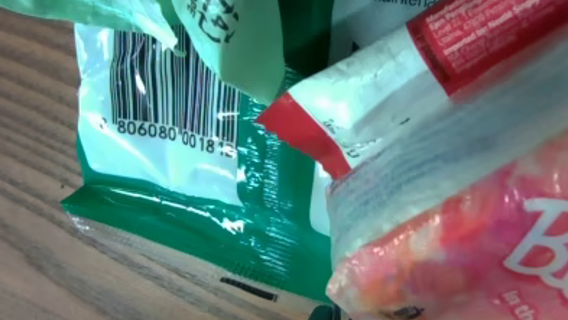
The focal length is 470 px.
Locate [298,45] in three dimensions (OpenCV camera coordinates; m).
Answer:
(0.003, -0.025, 0.102)

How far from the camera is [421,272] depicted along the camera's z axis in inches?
2.38

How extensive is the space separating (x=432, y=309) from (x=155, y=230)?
0.290ft

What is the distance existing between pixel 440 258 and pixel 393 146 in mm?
25

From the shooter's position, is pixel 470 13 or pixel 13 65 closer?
pixel 470 13

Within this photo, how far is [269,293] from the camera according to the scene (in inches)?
4.67

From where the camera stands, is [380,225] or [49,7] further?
[49,7]

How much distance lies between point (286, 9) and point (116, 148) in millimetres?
63

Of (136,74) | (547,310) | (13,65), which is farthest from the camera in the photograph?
(13,65)

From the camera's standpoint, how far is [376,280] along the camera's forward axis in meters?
0.063

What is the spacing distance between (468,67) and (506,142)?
0.070 feet

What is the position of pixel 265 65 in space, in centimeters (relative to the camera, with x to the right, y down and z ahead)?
(-0.3, -1.8, 8.9)

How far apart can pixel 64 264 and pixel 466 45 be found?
171 millimetres

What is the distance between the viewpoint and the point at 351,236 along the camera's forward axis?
2.66 inches

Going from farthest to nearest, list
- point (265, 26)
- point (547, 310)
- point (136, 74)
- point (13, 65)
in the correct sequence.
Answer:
1. point (13, 65)
2. point (136, 74)
3. point (265, 26)
4. point (547, 310)

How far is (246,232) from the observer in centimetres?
12.4

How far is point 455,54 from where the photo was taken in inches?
2.82

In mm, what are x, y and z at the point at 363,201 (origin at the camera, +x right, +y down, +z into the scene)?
(13, 7, 72)

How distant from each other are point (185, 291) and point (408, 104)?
11.1 centimetres

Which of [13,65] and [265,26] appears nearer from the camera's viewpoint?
[265,26]

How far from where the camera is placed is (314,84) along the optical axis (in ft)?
0.275

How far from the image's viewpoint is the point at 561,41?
63 millimetres

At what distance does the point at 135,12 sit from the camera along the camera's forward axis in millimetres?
96
